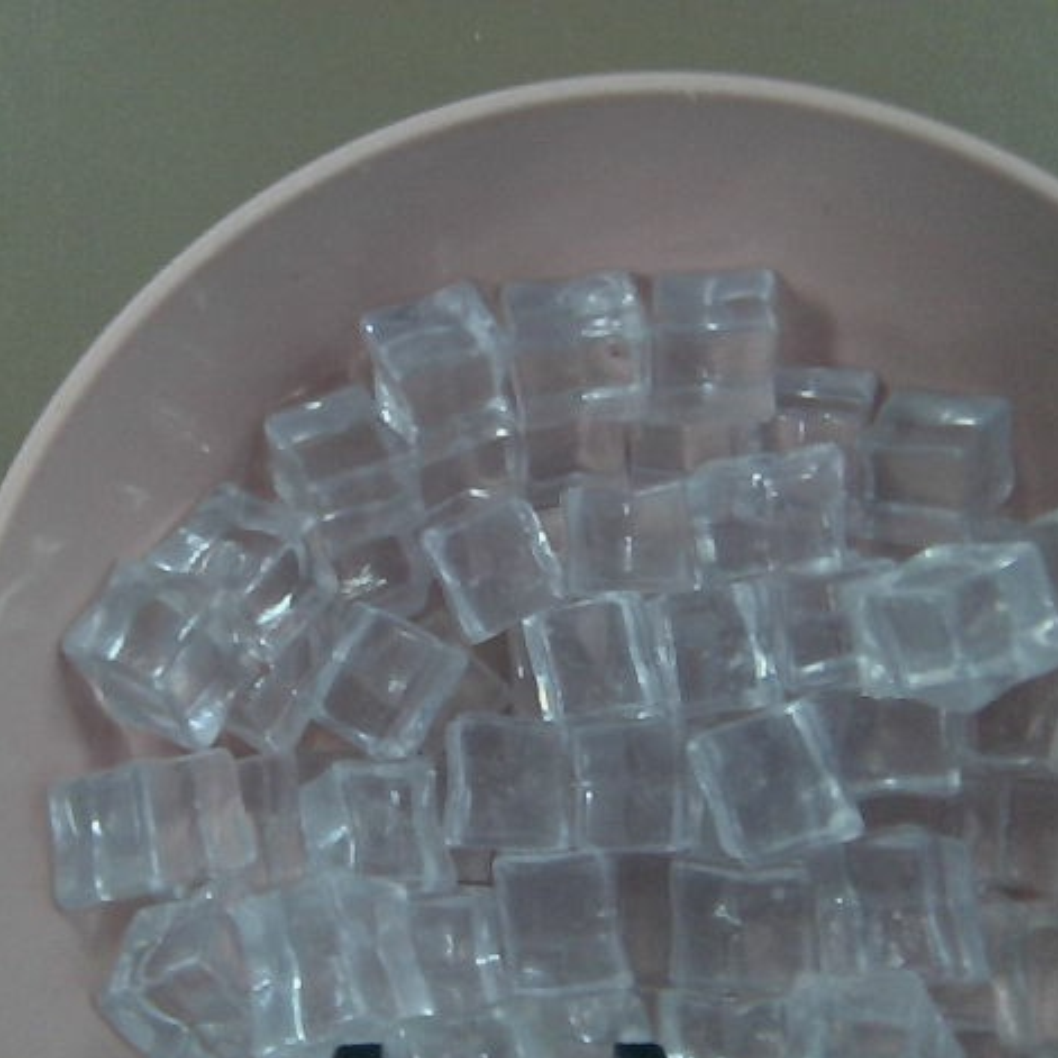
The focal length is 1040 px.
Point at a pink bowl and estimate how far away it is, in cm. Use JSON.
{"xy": [960, 270], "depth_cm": 16.4}
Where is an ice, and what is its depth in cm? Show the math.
Position in the image: (142, 830)
Endpoints: (54, 842), (246, 815)
Size in pixels = √((246 - 54)² + (842 - 815)²) = 194 px
Actual size ≈ 3.0 cm
Distance = focal length · actual size / size in pixels = 1040 · 3.0 / 194 = 16.1 cm
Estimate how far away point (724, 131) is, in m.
0.157
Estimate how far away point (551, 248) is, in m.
0.183
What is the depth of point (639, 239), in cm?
18.2
